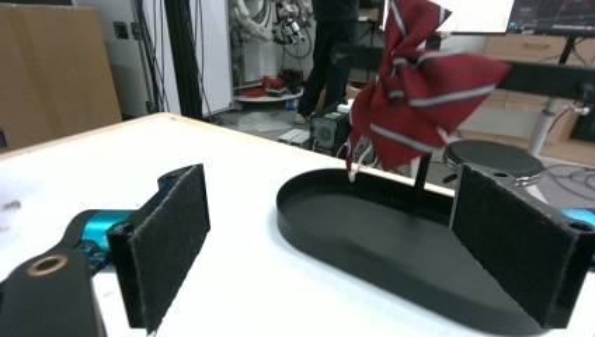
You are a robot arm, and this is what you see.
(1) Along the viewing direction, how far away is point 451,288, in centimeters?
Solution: 27.6
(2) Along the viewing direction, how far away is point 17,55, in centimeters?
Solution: 144.2
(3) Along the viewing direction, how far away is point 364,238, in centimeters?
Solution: 33.9
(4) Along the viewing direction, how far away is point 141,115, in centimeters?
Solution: 221.4
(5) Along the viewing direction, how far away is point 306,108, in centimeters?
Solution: 252.0
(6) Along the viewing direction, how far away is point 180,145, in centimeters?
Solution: 57.2
